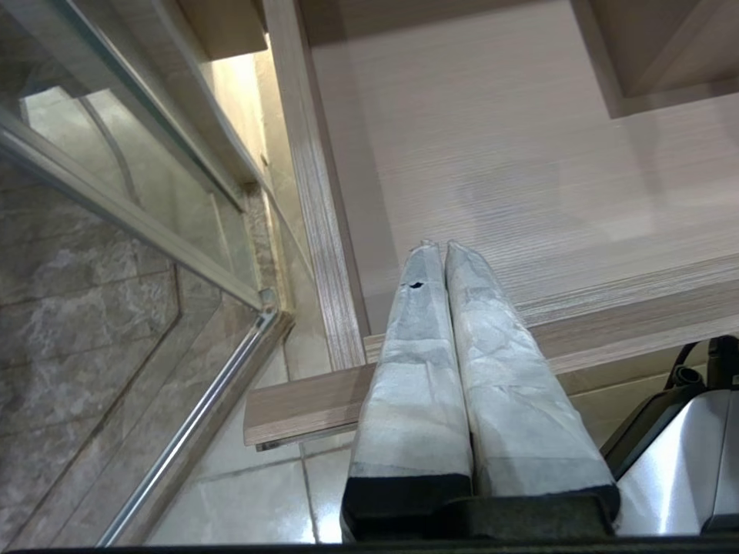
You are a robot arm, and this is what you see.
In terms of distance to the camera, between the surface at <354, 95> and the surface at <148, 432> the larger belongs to the surface at <148, 432>.
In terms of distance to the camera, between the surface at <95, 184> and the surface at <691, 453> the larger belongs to the surface at <691, 453>.
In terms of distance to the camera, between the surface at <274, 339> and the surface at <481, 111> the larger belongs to the surface at <274, 339>.
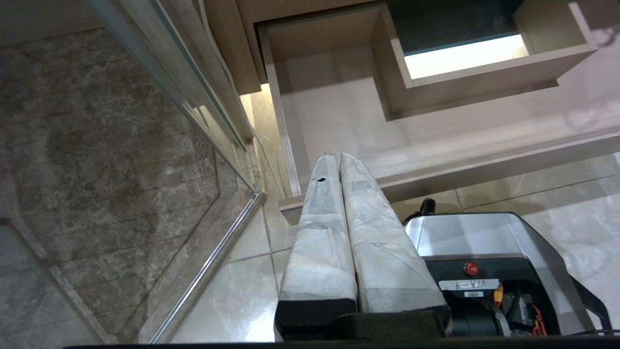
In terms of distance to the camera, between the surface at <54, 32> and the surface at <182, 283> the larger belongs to the surface at <54, 32>.
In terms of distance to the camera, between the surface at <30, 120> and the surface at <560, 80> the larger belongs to the surface at <30, 120>.
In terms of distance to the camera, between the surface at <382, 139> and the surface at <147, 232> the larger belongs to the surface at <147, 232>.
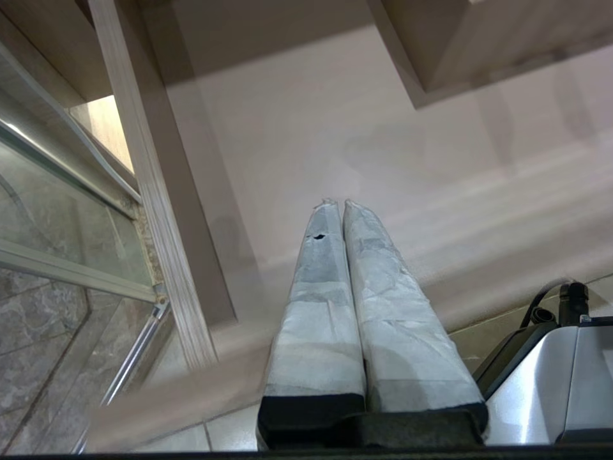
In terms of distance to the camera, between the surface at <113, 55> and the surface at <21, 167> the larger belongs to the surface at <21, 167>.
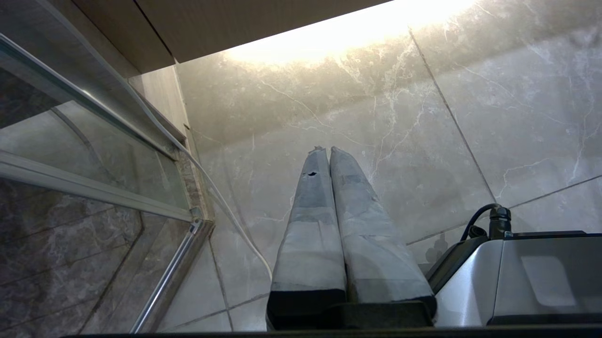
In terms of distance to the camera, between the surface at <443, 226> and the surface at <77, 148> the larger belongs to the surface at <443, 226>.
